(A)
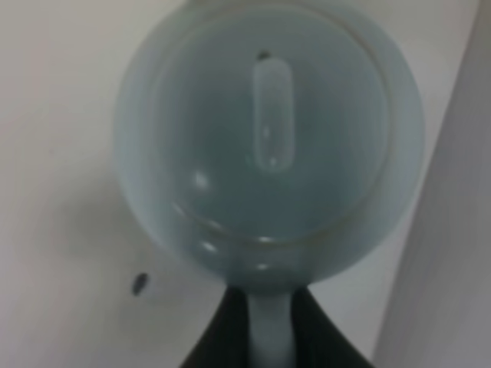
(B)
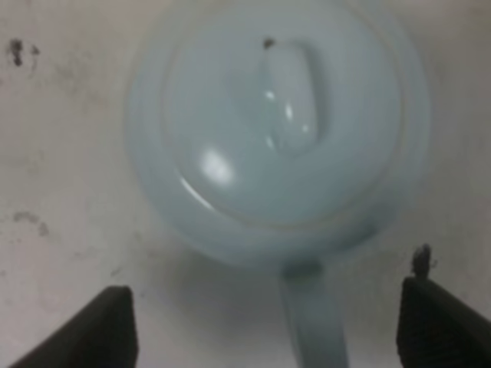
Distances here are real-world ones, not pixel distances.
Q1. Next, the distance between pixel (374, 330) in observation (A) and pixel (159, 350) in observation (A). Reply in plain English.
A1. The 3D distance between pixel (374, 330) in observation (A) and pixel (159, 350) in observation (A) comes to 19.2 centimeters.

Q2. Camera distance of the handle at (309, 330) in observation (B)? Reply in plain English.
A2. The camera is separated from the handle at (309, 330) in observation (B) by 16.6 centimeters.

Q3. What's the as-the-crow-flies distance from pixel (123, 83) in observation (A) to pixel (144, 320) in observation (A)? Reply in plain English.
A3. The distance of pixel (123, 83) in observation (A) from pixel (144, 320) in observation (A) is about 12.3 centimeters.

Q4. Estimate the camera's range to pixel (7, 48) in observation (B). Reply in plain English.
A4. Pixel (7, 48) in observation (B) lies at roughly 16.2 centimeters from the camera.

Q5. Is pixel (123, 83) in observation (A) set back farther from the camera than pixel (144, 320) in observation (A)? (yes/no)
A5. no

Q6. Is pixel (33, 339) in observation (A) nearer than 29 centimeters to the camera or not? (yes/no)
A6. yes

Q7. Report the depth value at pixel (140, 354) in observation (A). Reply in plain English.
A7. The photo places pixel (140, 354) in observation (A) at a depth of 24.7 centimeters.

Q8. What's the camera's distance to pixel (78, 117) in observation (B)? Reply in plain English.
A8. The camera is separated from pixel (78, 117) in observation (B) by 16.3 centimeters.

